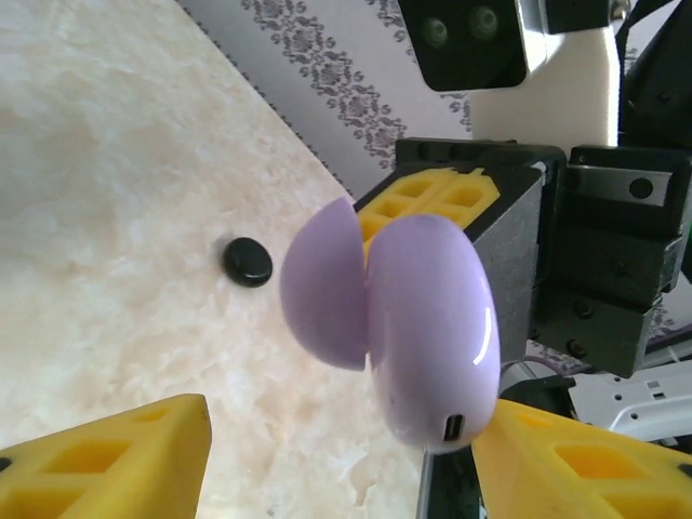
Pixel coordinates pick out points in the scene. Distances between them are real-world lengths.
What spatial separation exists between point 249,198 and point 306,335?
0.38 metres

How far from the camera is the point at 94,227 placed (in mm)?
309

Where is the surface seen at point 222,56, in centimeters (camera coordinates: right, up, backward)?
(-15.4, 27.3, -56.0)

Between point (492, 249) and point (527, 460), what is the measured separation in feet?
0.18

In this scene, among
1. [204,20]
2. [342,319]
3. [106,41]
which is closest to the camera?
[342,319]

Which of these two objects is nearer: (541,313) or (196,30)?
(541,313)

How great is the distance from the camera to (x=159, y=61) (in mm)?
460

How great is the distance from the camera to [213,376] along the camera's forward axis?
31.8 centimetres

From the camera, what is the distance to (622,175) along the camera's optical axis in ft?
0.41

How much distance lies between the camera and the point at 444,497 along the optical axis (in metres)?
0.42

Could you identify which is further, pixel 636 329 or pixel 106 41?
pixel 106 41

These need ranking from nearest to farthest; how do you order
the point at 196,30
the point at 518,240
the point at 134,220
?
1. the point at 518,240
2. the point at 134,220
3. the point at 196,30

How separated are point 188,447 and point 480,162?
112mm

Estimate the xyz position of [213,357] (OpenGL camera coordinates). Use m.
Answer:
(-0.096, -0.072, -0.326)

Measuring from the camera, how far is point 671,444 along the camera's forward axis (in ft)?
1.17

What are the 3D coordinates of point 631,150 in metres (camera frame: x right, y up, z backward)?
(0.086, 0.033, -0.124)

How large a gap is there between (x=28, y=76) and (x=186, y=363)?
260mm

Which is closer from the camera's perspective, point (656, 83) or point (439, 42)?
point (439, 42)

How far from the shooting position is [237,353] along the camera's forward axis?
34.4cm

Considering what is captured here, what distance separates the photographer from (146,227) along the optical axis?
0.34m

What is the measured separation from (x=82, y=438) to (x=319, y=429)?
31.6 centimetres

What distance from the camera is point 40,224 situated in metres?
0.28

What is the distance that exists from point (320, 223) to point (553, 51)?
9.6 centimetres
